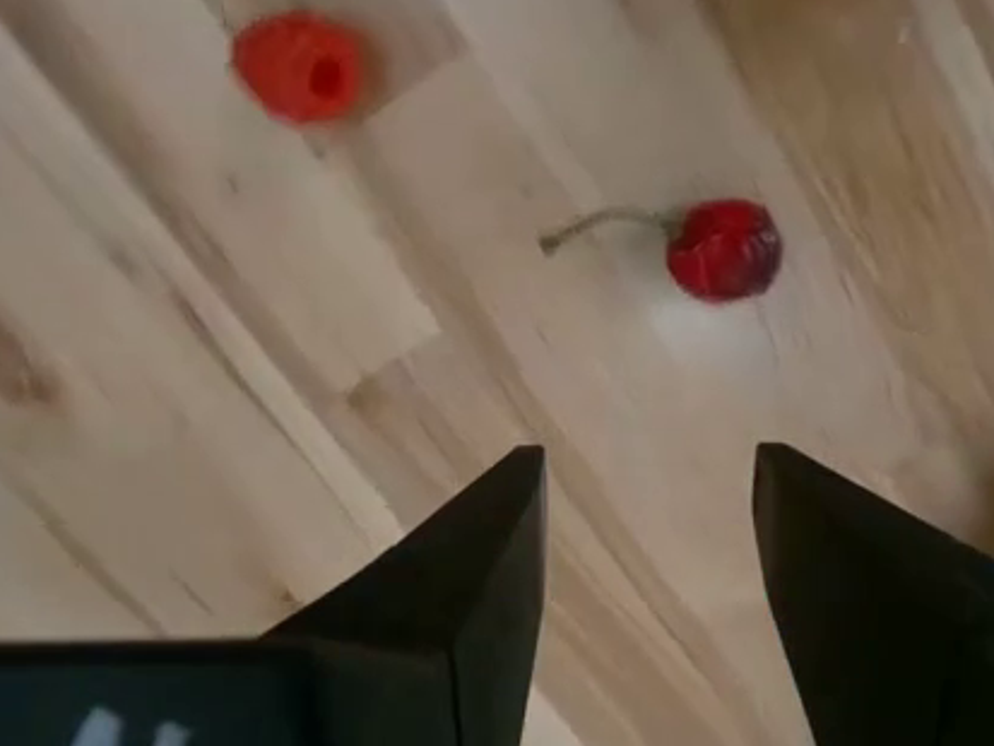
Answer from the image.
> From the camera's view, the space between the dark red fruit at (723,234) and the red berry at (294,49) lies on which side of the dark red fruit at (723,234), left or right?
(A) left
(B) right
A
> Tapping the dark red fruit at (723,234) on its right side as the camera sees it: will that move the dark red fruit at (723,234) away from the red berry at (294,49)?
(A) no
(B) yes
A
